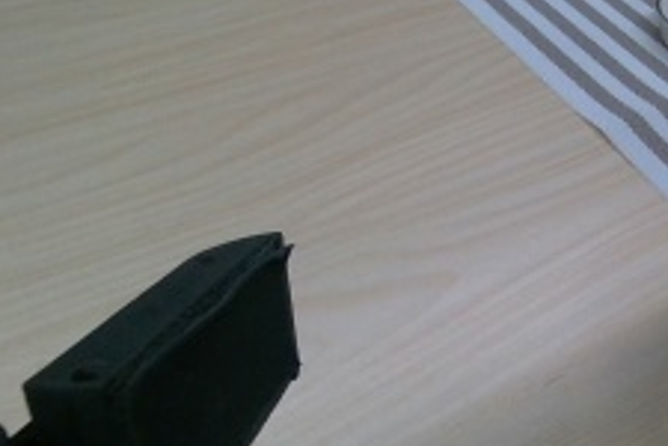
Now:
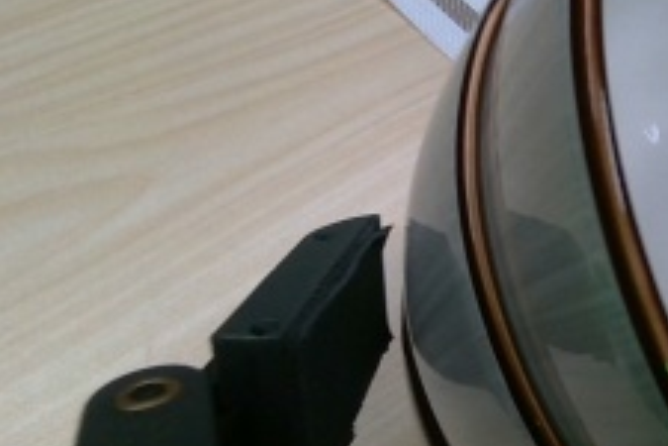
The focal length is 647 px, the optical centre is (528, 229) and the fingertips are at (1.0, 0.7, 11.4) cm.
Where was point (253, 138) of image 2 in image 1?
[522, 249]
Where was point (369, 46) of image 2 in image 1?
[598, 179]
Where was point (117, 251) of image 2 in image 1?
[440, 326]
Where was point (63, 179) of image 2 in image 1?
[401, 272]
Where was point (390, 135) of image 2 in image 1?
[619, 252]
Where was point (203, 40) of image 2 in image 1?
[481, 170]
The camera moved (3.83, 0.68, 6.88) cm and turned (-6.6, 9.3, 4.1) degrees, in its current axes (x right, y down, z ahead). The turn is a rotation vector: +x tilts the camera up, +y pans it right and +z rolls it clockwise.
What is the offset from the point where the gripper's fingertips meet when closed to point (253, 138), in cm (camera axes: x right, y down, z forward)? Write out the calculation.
Same point in image 1: (522, 249)
Lens distortion: small
Corrected for the turn = (522, 249) rotated by (6.6, -9.3, -4.1) degrees = (414, 178)
Disparity in x = 414 − 253 = 161 px
Pixels from centre = 414 − 528 = -114 px
Depth = (focal length × move right − pixels from centre × move ahead) ÷ disparity = (647 × 3.83 − (-114) × 6.88) ÷ 161 = (2478.01 − (-784.32)) ÷ 161 = 3262.33 ÷ 161 = 20.3 cm
Right of the camera = (x − centre x) × depth ÷ focal length = (253 − 528) × 20.3 ÷ 647 = -8.6 cm
Down from the camera = (y − centre y) × depth ÷ focal length = (138 − 229) × 20.3 ÷ 647 = -2.9 cm
From the fingertips = (right, down, depth) − fingertips = (-8.6, -2.9, 20.3) − (1.0, 0.7, 11.4) = (-9.6, -3.6, 8.9) cm
Would closing now pinch that exact spot? no
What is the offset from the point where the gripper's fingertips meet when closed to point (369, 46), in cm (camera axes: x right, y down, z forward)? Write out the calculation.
Same point in image 1: (598, 179)
Lens distortion: small
Corrected for the turn = (598, 179) rotated by (6.6, -9.3, -4.1) degrees = (486, 102)
Disparity in x = 486 − 369 = 117 px
Pixels from centre = 486 − 528 = -42 px
Depth = (focal length × move right − pixels from centre × move ahead) ÷ disparity = (647 × 3.83 − (-42) × 6.88) ÷ 117 = (2478.01 − (-288.96)) ÷ 117 = 2766.97 ÷ 117 = 23.6 cm
Right of the camera = (x − centre x) × depth ÷ focal length = (369 − 528) × 23.6 ÷ 647 = -5.8 cm
Down from the camera = (y − centre y) × depth ÷ focal length = (46 − 229) × 23.6 ÷ 647 = -6.7 cm
From the fingertips = (right, down, depth) − fingertips = (-5.8, -6.7, 23.6) − (1.0, 0.7, 11.4) = (-6.8, -7.4, 12.2) cm
Would closing now pinch that exact spot? no
